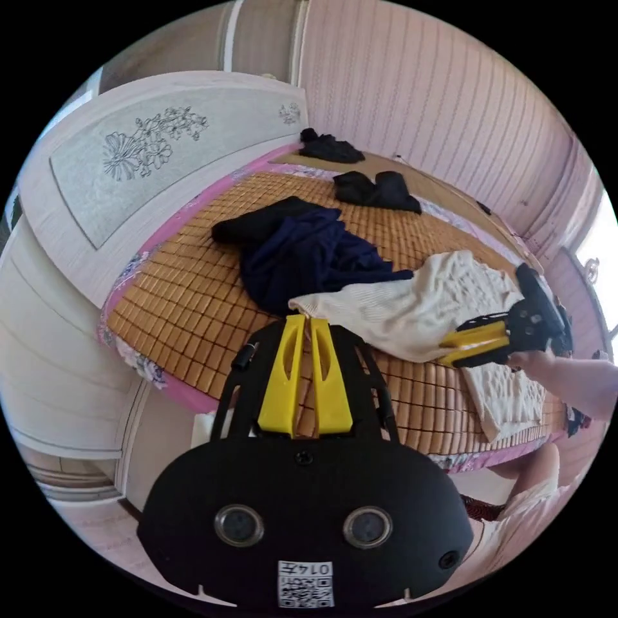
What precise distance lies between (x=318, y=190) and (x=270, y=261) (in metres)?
0.453

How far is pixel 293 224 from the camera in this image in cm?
34.8

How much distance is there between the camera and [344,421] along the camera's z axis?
2.41 inches

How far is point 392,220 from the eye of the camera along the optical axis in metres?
0.516

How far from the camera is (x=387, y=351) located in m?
0.281

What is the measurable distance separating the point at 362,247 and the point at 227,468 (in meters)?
0.408

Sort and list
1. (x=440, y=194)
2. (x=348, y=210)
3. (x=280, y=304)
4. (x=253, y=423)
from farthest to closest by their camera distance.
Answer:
(x=440, y=194) > (x=348, y=210) > (x=280, y=304) > (x=253, y=423)

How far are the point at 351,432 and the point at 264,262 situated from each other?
1.078ft

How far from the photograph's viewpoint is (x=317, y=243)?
33.2 cm

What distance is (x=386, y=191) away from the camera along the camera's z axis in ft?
1.752

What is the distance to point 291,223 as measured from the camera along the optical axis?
0.347 metres

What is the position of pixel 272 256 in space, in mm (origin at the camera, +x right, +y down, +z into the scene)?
(-76, -114, 336)

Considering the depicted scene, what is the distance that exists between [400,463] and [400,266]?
43.7 cm

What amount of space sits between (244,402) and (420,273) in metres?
0.455

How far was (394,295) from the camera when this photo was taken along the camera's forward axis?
334 mm

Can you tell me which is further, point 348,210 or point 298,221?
point 348,210

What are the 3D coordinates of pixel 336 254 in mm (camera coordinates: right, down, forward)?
(50, -123, 354)

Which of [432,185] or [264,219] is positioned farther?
[432,185]

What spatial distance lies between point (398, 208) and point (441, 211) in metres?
0.355

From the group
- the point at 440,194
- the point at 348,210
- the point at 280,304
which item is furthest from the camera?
the point at 440,194

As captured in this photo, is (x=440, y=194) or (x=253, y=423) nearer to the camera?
(x=253, y=423)

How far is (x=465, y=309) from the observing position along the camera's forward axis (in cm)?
34.6

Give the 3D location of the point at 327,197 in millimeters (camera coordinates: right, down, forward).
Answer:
(56, -409, 555)
